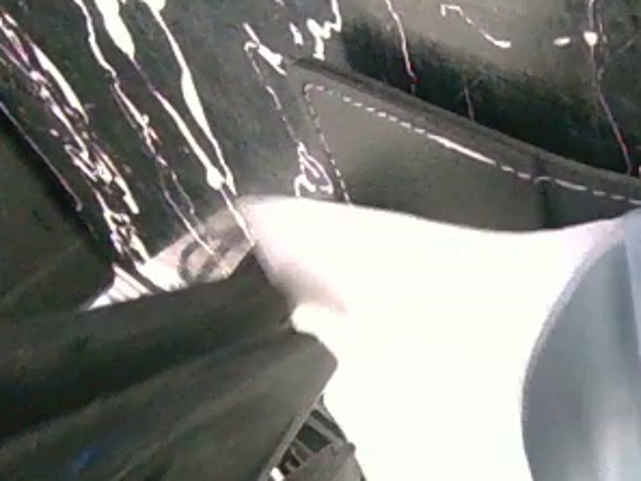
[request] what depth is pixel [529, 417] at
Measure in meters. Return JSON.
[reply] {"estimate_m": 0.133}
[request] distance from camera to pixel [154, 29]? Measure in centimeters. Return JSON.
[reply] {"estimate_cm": 23.6}
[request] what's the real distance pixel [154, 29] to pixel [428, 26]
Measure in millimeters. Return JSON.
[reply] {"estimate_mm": 107}
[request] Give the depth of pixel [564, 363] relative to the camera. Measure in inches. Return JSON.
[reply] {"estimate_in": 5.2}
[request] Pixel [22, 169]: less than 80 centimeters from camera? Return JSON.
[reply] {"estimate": true}
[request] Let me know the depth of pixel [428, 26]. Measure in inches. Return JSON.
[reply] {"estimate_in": 5.7}
